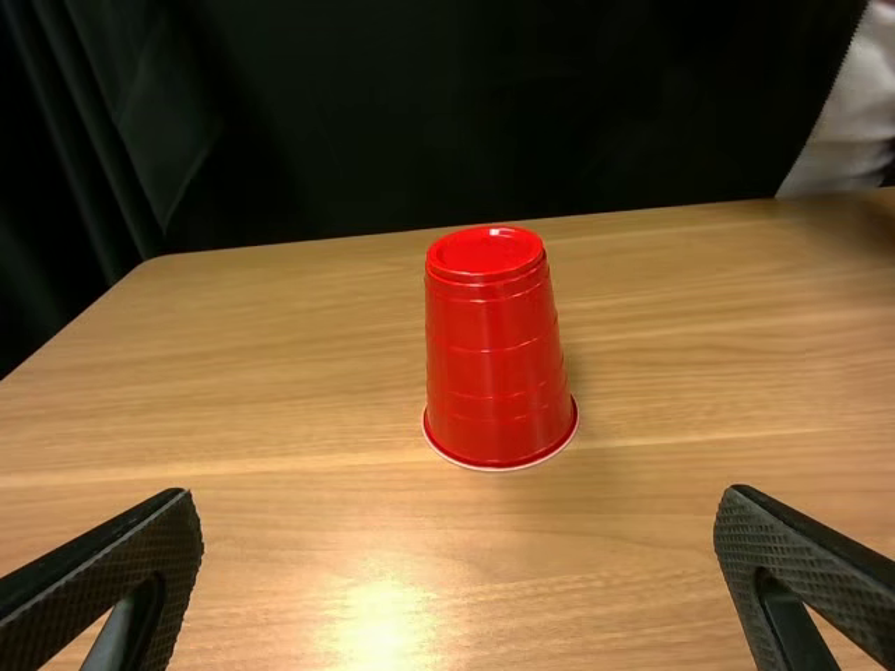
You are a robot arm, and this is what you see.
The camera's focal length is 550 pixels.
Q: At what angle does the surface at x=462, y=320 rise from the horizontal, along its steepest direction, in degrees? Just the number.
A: 81
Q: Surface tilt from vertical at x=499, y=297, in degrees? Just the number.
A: 12
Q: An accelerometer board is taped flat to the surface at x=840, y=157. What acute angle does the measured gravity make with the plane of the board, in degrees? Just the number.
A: 1
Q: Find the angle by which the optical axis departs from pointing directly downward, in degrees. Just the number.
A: 57
